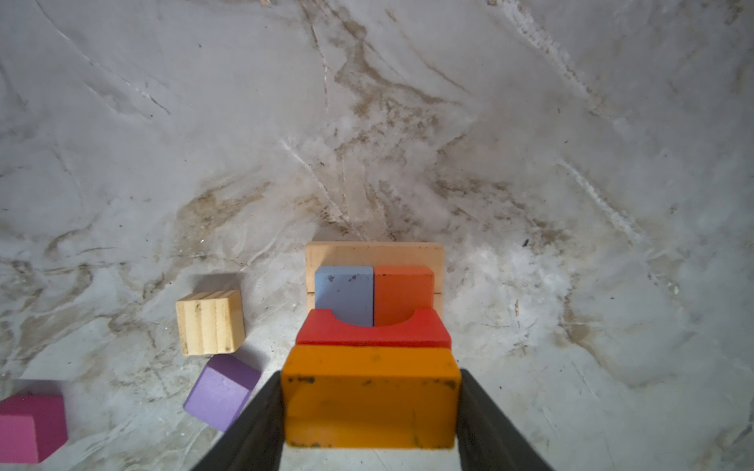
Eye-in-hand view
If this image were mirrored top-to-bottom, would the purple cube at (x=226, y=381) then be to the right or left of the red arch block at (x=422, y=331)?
left
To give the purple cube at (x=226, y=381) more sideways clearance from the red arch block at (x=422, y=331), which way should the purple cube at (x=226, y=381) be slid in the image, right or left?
left
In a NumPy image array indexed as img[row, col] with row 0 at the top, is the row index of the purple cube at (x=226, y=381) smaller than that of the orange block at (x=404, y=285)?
no
